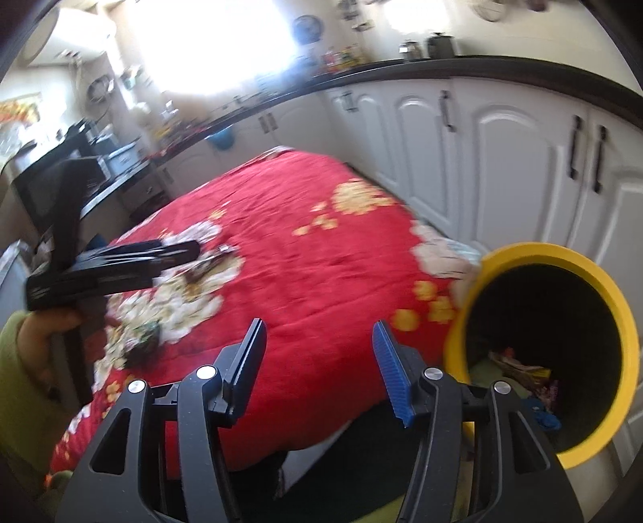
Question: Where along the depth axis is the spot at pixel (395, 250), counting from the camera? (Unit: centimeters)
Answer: approximately 22.6 cm

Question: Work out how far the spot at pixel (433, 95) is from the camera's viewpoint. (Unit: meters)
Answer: approximately 0.548 m

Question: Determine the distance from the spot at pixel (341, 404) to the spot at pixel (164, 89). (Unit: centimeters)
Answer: approximately 244.9 cm

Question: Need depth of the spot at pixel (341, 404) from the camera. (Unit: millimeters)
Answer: approximately 170 mm

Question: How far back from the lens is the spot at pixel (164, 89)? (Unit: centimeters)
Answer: approximately 140.2 cm

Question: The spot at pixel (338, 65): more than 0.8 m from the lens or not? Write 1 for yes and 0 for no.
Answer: 1

